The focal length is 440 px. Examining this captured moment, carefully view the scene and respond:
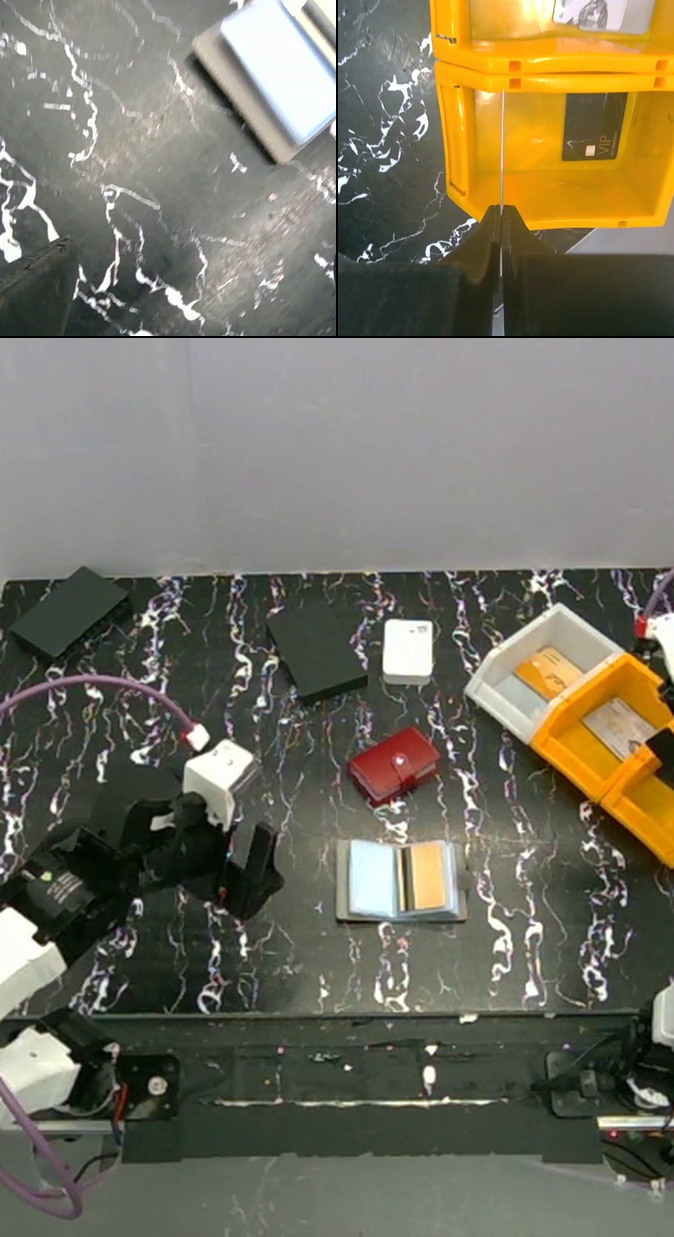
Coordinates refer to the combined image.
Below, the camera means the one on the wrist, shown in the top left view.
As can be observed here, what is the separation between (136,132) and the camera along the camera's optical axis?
302 millimetres

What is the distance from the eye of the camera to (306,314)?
296mm

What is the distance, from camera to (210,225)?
0.979ft

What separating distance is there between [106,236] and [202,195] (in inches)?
2.78

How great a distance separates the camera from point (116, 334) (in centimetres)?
28.5

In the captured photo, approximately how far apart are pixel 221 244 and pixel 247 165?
59 mm

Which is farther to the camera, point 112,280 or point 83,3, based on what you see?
point 83,3

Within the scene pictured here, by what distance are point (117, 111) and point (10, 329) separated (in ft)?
0.706

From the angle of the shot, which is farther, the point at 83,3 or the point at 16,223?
the point at 83,3

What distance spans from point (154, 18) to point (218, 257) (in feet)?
0.564

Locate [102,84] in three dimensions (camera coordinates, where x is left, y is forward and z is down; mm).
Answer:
(43, 305, -56)

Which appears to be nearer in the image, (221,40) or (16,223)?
(16,223)

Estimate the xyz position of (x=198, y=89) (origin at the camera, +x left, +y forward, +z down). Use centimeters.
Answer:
(-2.2, 30.9, -5.4)

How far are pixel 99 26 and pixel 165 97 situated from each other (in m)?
0.065

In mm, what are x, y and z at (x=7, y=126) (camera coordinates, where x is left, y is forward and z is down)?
(103, 296, -27)

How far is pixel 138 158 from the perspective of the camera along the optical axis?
0.300m

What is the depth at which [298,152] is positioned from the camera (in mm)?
310

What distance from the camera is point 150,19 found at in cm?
31.3

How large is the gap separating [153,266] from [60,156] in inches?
3.76

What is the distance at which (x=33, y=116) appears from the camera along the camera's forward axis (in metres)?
0.298

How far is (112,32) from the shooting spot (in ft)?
1.016
